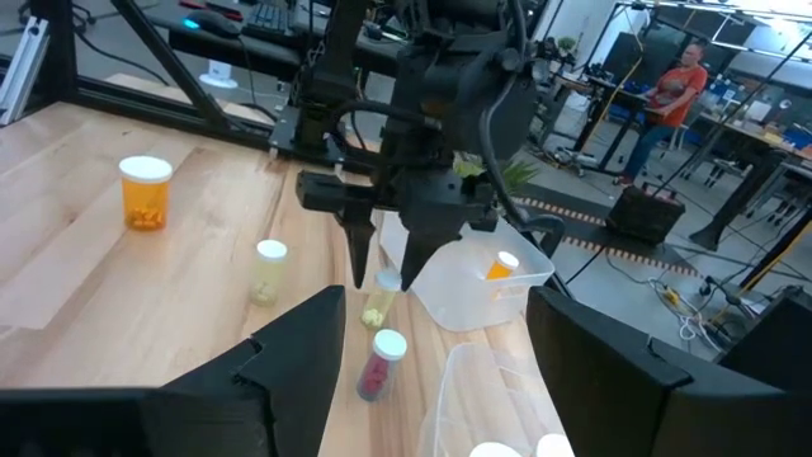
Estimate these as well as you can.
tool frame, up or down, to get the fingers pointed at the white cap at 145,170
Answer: Down.
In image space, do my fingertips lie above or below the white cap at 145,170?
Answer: Below.
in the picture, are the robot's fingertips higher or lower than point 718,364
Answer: Higher.
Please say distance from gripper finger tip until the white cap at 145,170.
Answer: 396 mm.
